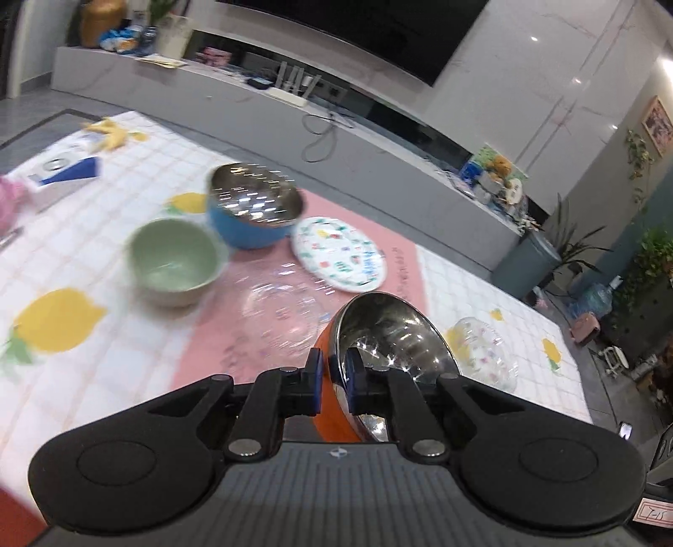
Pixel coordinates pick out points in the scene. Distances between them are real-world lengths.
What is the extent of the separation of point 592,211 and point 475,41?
1351mm

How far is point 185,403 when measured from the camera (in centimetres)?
7.8

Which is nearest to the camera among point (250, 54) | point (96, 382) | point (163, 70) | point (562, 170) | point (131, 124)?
point (96, 382)

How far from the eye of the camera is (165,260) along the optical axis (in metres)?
0.288

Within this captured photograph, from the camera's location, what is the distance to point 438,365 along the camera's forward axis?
206 millimetres

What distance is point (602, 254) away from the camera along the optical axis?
1.755 meters

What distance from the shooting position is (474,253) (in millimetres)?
1647

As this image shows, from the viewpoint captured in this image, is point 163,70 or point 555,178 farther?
point 555,178

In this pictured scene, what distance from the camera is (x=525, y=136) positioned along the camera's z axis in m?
1.387

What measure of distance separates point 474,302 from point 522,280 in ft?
3.887

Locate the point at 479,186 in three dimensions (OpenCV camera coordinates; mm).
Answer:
(783, -525, 1548)

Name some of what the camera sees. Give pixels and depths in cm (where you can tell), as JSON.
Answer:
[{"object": "green bowl", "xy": [175, 261], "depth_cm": 29.3}, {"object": "orange steel-lined bowl", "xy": [391, 337], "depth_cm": 21.1}, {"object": "TV bench", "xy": [378, 172], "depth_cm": 141.1}, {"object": "white fruit-print plate", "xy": [339, 253], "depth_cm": 44.7}, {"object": "clear glass plate", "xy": [280, 312]}, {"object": "blue steel bowl", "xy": [253, 211]}]

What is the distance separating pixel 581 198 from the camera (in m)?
1.535

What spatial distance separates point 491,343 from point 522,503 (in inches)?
19.46

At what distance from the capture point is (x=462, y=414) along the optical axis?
72 millimetres

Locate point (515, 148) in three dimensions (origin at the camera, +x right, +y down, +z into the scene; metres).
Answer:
(1.011, -0.753, 1.449)

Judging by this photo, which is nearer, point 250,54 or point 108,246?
point 108,246

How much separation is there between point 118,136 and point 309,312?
430 mm
